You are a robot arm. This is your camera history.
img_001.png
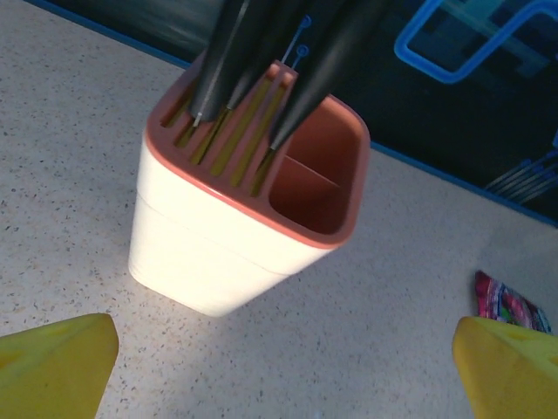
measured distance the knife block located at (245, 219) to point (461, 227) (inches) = 21.7
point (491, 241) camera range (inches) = 24.7
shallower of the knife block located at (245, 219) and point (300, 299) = knife block located at (245, 219)
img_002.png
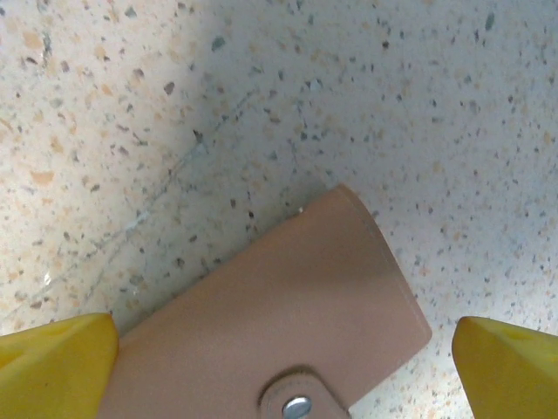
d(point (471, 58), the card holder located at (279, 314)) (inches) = 4.3
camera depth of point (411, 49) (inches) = 4.4
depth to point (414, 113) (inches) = 4.7
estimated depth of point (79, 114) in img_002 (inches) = 3.6
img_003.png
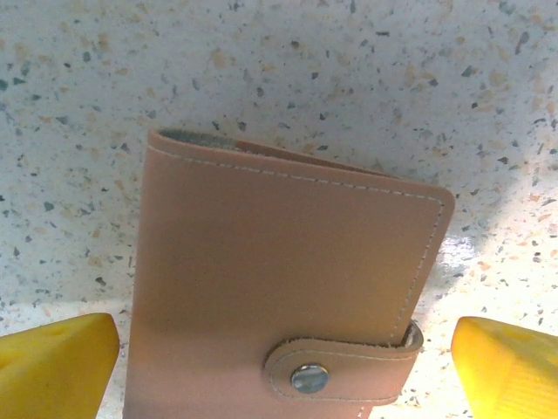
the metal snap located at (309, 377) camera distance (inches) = 3.5
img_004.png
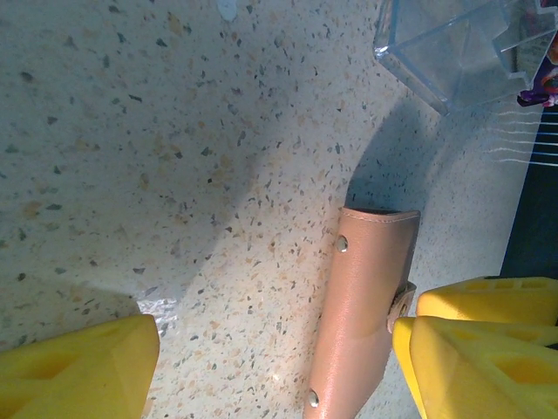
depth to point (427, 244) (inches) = 10.4
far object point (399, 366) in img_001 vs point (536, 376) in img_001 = point (399, 366) in img_001
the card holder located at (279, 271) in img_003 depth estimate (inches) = 3.2
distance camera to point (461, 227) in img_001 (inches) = 24.0
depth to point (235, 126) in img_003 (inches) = 3.5
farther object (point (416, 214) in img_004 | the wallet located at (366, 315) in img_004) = point (416, 214) in img_004
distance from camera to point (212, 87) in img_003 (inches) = 3.3
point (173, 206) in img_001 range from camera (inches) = 7.6
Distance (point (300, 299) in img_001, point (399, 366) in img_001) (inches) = 5.8
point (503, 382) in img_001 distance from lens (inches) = 2.9
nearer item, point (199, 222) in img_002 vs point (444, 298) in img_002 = point (199, 222) in img_002
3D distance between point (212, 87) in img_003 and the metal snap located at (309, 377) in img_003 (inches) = 3.1
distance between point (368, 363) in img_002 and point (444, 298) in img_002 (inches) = 2.0
